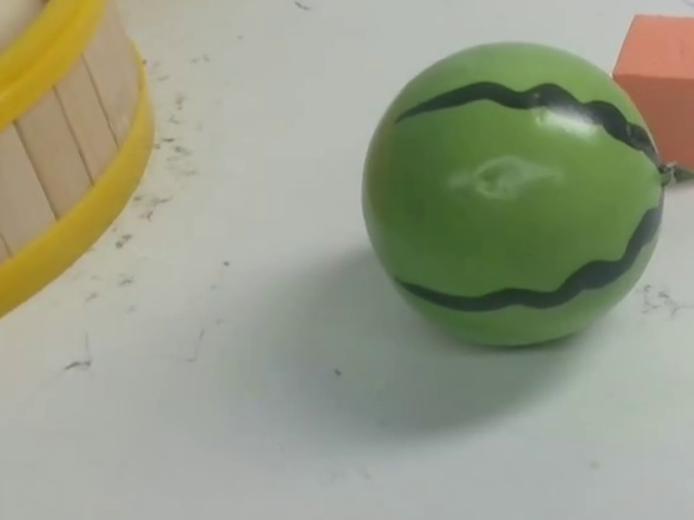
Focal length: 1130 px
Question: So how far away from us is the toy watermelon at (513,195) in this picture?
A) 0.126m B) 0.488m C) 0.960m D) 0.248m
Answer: D

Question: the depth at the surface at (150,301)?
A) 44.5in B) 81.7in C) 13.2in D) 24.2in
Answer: C

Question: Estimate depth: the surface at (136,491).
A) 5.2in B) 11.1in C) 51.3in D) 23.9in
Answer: B

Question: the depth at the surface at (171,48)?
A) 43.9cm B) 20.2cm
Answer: A

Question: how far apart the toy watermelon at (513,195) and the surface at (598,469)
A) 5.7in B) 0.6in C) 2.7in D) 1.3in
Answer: C

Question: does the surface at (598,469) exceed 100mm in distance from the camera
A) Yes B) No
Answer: A

